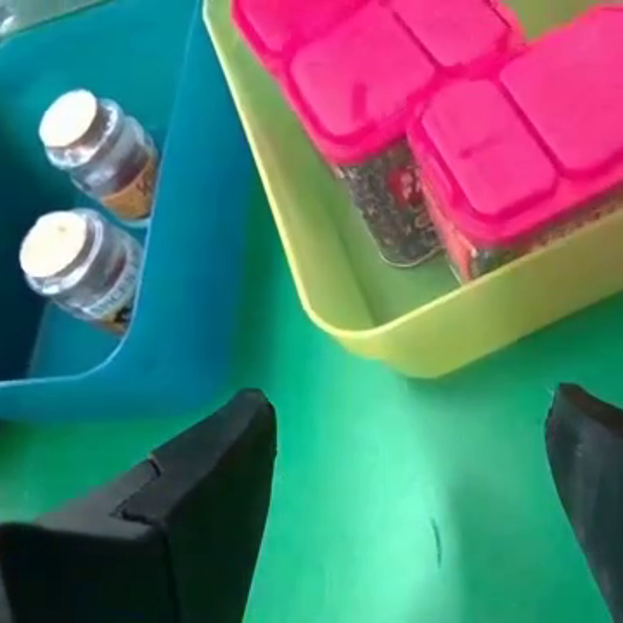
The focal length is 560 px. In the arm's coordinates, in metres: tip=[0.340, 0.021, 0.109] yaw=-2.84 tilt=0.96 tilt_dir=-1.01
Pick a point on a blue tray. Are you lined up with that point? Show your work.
Blue tray: at (172, 296)
Where the gripper would land if lowered vertically: (485, 522)
Error right in the picture ≈ -0.089 m
Error up in the picture ≈ 0.068 m
Picture right, in the arm's axes = (cos(yaw), sin(yaw)) = (cos(-2.84), sin(-2.84)) = (-0.955, -0.297)
Picture up, in the arm's axes = (-sin(yaw), cos(yaw)) = (0.297, -0.955)
Move = error right × picture right + error up × picture up = -0.089 × (-0.955, -0.297) + 0.068 × (0.297, -0.955) = (0.105, -0.039) m
Target = tip + move = (0.340, 0.021) + (0.105, -0.039) = (0.445, -0.018) m
Distance to move = √(0.105² + (-0.039)²) = 0.112 m
Lined up (within 0.02 m)? 0.112 ≥ 0.02, so no
